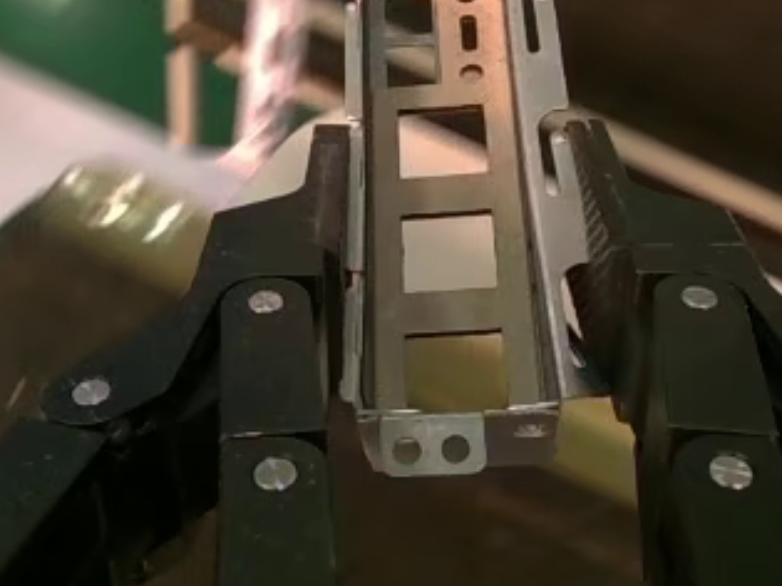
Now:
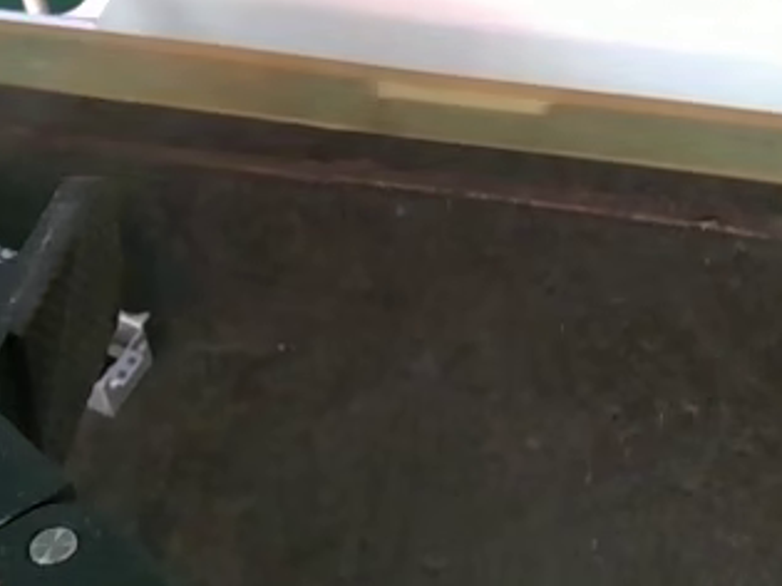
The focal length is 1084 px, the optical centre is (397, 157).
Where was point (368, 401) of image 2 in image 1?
out of view
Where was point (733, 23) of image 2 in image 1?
out of view
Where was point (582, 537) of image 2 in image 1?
out of view
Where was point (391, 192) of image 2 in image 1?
[495, 513]
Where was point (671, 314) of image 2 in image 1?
out of view
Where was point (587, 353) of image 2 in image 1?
out of view
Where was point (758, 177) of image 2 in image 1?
out of view
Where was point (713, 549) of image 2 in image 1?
out of view
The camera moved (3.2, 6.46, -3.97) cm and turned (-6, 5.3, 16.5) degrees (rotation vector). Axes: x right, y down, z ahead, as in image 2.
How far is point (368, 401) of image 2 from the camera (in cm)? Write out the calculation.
Same point in image 1: out of view, so can't triangulate
Estimated depth ≈ 39.3 cm
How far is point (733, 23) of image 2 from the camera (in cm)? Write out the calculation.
Same point in image 1: out of view, so can't triangulate
Estimated depth ≈ 60.4 cm
